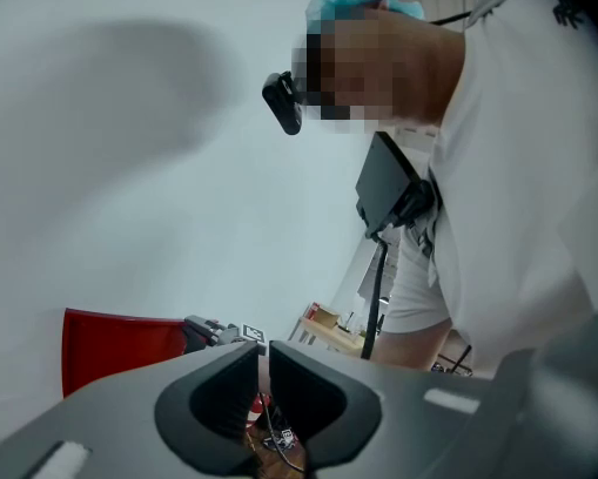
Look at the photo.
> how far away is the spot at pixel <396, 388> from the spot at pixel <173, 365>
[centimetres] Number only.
9.4
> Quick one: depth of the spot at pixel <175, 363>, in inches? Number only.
2.3
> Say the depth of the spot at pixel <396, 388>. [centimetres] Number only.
4.9
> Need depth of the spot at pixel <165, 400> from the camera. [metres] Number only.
0.034
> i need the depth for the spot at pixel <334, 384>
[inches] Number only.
2.2
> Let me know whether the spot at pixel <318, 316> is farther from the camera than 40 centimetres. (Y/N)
Y
